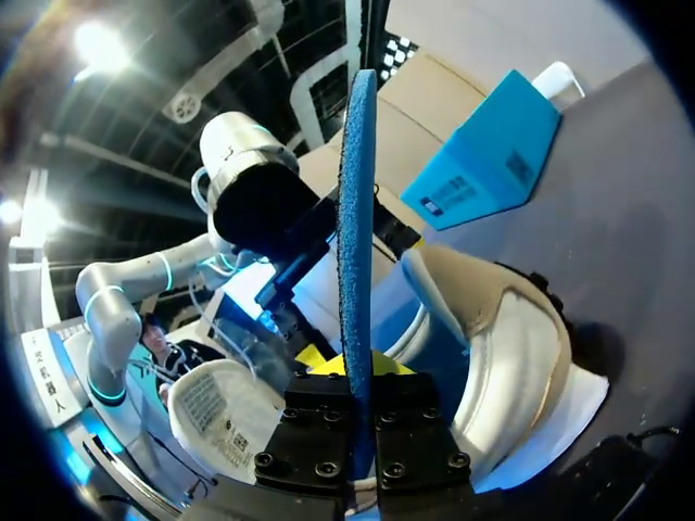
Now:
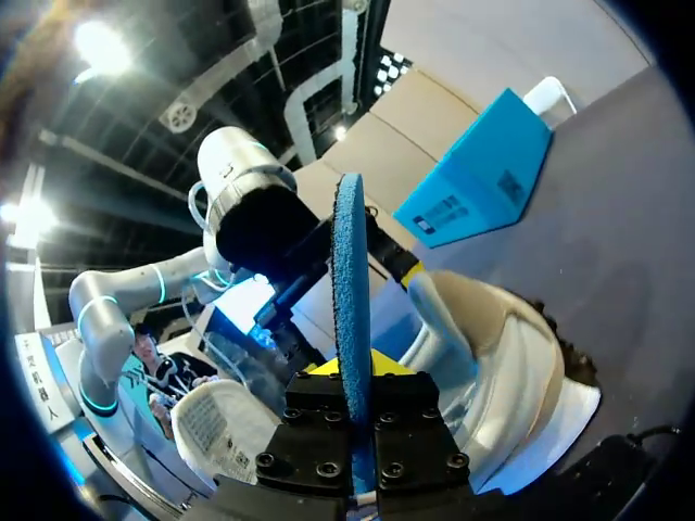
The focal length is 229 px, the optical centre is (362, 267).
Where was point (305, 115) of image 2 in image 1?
[312, 101]
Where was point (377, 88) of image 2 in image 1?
[384, 72]
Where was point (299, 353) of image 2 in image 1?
[298, 333]
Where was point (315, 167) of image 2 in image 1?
[322, 151]
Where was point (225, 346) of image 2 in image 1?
[234, 332]
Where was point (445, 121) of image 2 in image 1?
[453, 104]
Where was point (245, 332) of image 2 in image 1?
[255, 317]
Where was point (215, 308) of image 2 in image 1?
[224, 295]
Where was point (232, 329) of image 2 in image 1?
[242, 314]
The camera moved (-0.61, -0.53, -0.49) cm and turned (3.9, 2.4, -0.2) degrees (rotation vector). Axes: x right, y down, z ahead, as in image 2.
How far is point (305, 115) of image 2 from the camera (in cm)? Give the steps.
In image 1: (312, 101)
Lens distortion: too large to triangulate
Depth ≈ 442.9 cm
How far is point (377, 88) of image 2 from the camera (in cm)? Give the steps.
In image 1: (384, 72)
Lens distortion: too large to triangulate
Depth ≈ 428.0 cm
